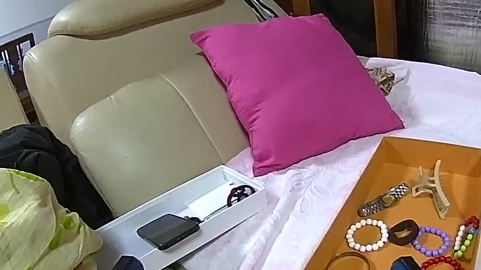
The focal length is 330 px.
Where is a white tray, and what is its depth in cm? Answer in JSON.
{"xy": [136, 230], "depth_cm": 56.6}
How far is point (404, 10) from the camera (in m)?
1.11
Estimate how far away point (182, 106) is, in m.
0.68
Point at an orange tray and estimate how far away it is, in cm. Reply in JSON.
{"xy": [394, 150], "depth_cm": 59.8}
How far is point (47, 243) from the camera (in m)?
0.31
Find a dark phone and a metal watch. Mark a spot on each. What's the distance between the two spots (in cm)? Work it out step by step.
Dark phone: at (167, 230), depth ≈ 50.0 cm
Metal watch: at (383, 201), depth ≈ 51.9 cm
Offset in the image plane ≈ 35.1 cm
Depth offset = 51.9 - 50.0 = 1.9 cm
Straight-line distance = √(offset in the image plane² + depth offset²) = √(35.1² + 1.9²) = 35.2 cm
